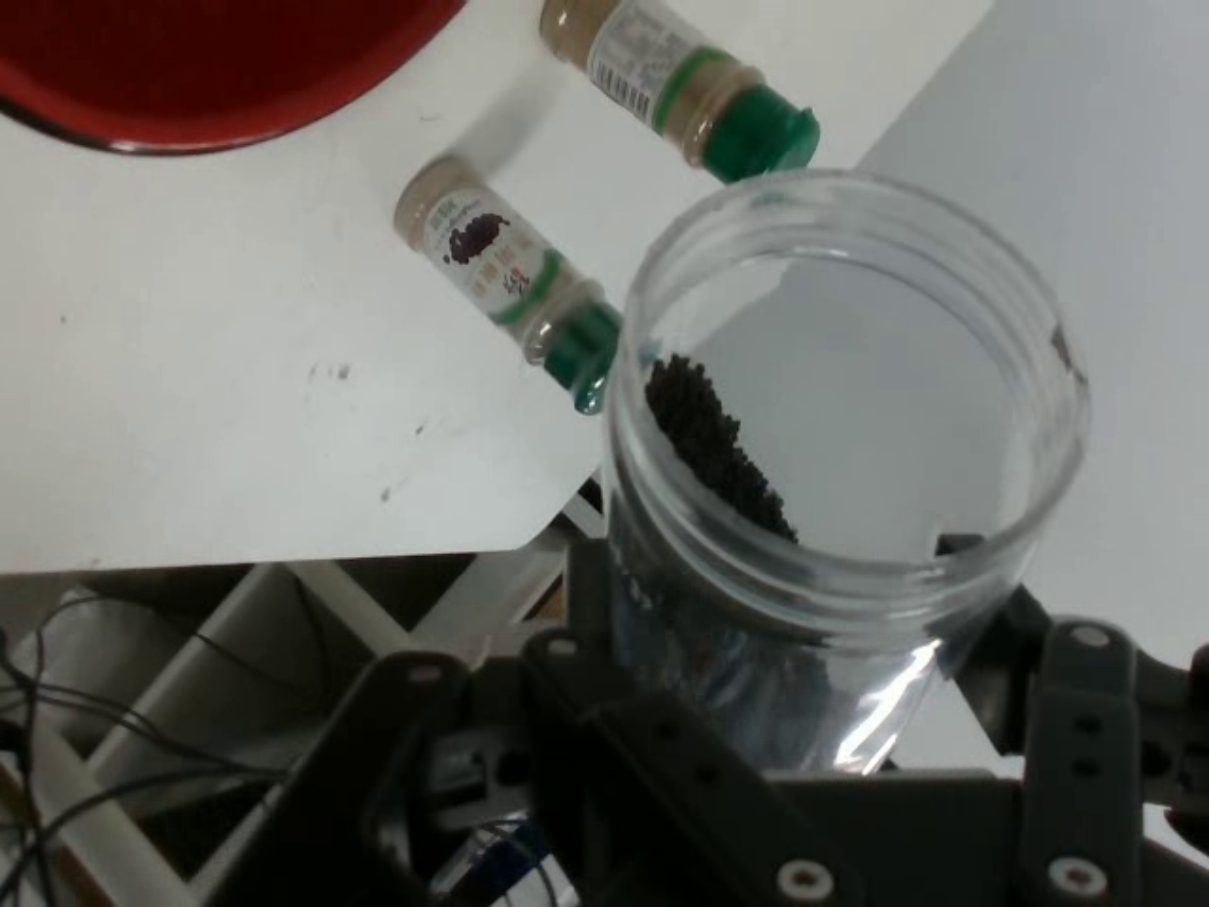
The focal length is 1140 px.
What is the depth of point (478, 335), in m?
0.54
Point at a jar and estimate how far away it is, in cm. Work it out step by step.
Pixel: (707, 102)
Opposite edges: (645, 123), (710, 40)
Span in the image = √((710 − 645)² + (123 − 40)²) = 105 px
True span ≈ 3.4 cm
Distance = focal length × true span / span in the image = 1140 × 3.4 / 105 = 36.9 cm
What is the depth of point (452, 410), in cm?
57.4
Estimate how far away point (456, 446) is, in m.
0.61
